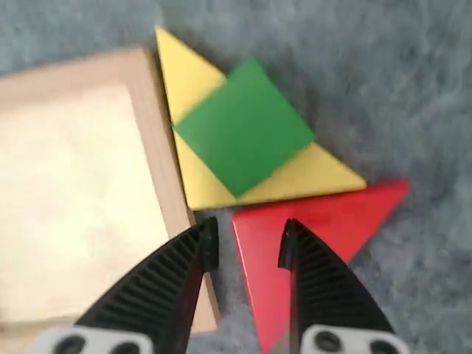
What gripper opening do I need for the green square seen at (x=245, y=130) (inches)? 1.4 inches.
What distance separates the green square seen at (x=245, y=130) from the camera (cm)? 11.5 centimetres.
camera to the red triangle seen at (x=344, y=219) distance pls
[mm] 130 millimetres.
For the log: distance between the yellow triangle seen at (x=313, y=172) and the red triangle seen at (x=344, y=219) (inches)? 0.9 inches.
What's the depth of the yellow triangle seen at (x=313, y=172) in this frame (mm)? 126 millimetres.
